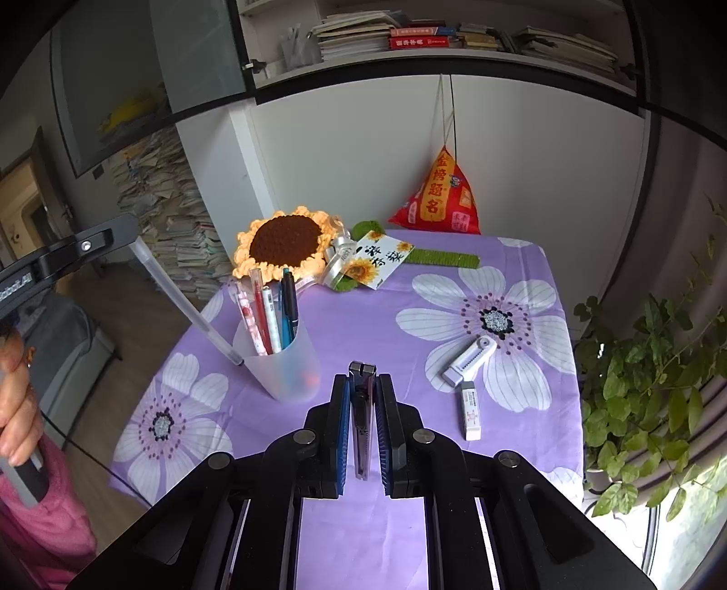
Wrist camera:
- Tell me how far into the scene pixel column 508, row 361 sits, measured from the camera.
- About 300mm
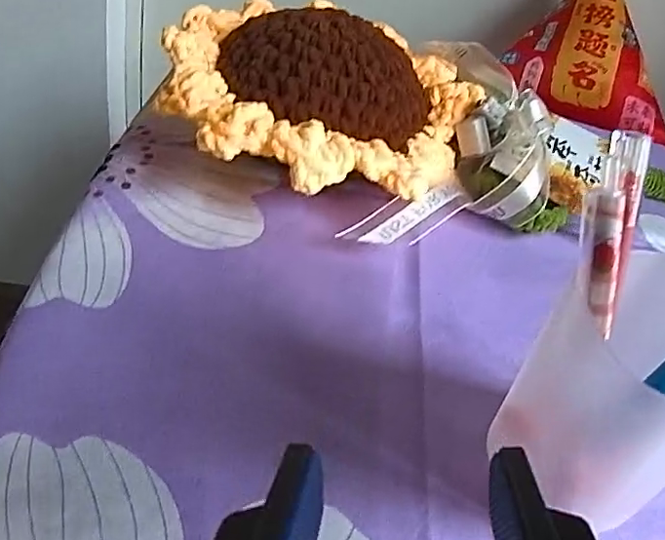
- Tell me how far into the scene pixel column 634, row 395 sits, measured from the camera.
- About 149mm
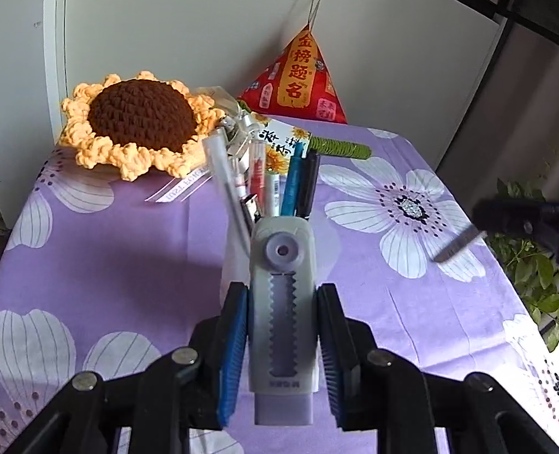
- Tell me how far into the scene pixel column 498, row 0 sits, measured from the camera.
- About 608mm
